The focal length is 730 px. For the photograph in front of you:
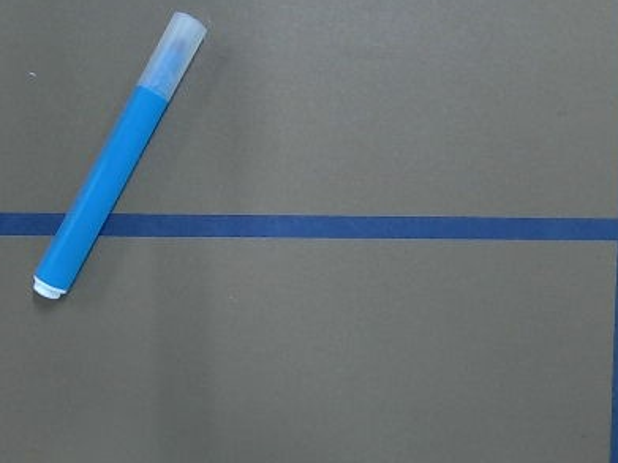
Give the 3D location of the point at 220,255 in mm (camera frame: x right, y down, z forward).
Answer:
(-39, 11, 321)

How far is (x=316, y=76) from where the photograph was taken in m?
0.32

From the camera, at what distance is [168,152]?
0.32 m

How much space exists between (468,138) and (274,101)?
0.290ft

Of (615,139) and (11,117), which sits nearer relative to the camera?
(11,117)

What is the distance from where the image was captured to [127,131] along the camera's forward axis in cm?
30.3

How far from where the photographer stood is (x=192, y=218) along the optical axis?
319mm

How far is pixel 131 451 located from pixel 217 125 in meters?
0.15

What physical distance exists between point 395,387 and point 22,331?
0.17 meters

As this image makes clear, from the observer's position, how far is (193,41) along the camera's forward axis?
0.31 metres

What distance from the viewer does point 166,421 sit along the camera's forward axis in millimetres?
319

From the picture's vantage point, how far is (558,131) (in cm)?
33.8

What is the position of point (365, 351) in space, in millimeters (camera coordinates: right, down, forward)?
(25, 54, 330)

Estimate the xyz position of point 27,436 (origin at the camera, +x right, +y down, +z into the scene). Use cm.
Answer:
(-12.4, 9.1, 31.2)

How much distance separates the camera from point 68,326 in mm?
313

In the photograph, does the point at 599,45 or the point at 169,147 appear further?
the point at 599,45

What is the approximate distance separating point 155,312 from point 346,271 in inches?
3.42

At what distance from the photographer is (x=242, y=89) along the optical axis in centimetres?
32.0
